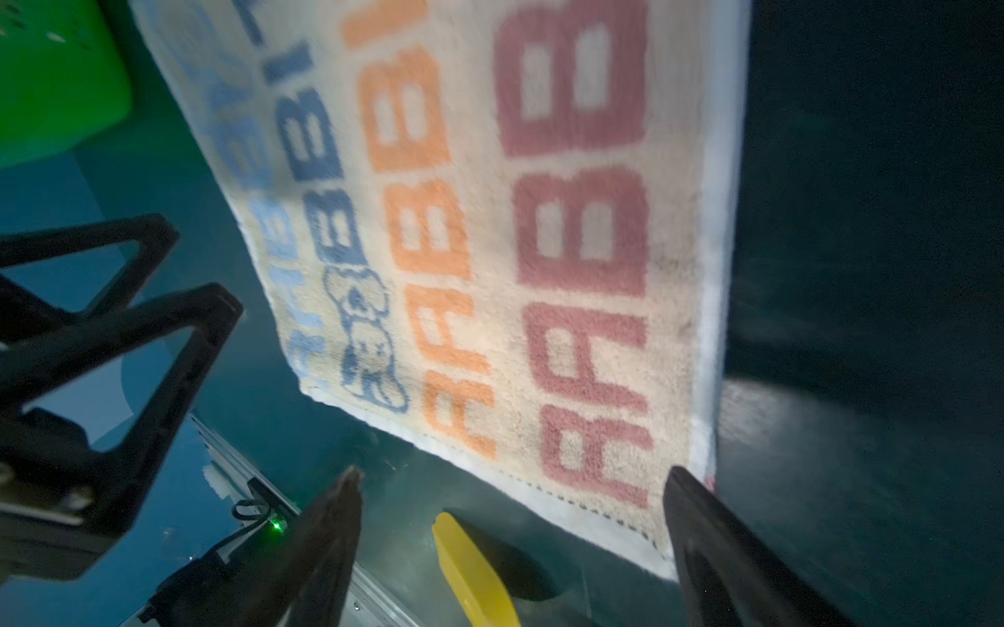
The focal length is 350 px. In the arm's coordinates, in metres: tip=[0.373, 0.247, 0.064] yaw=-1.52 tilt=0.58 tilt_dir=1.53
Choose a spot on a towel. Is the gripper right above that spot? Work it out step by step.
Towel: at (489, 244)
Going straight down, the gripper lands at: (569, 391)
Error right in the picture: about -0.034 m
Error up in the picture: about 0.048 m
Picture right, in the arm's axes = (cos(yaw), sin(yaw)) = (cos(-1.52), sin(-1.52)) = (0.051, -0.999)
Picture up, in the arm's axes = (-sin(yaw), cos(yaw)) = (0.999, 0.051)
Move = error right * picture right + error up * picture up = -0.034 * (0.051, -0.999) + 0.048 * (0.999, 0.051) = (0.046, 0.036) m
Target = tip + move = (0.373, 0.247) + (0.046, 0.036) = (0.419, 0.283) m
Length of the move = sqrt(0.046^2 + 0.036^2) = 0.058 m
Lined up (within 0.02 m)? 0.058 >= 0.02, so no
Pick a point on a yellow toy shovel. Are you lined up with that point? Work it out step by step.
Yellow toy shovel: at (472, 570)
Going straight down, the gripper lands at: (569, 391)
Error right in the picture: about -0.046 m
Error up in the picture: about -0.136 m
Picture right, in the arm's axes = (cos(yaw), sin(yaw)) = (cos(-1.52), sin(-1.52)) = (0.051, -0.999)
Picture up, in the arm's axes = (-sin(yaw), cos(yaw)) = (0.999, 0.051)
Move = error right * picture right + error up * picture up = -0.046 * (0.051, -0.999) + (-0.136) * (0.999, 0.051) = (-0.138, 0.039) m
Target = tip + move = (0.373, 0.247) + (-0.138, 0.039) = (0.235, 0.286) m
Length of the move = sqrt((-0.138)^2 + 0.039^2) = 0.143 m
Lined up (within 0.02 m)? 0.143 >= 0.02, so no
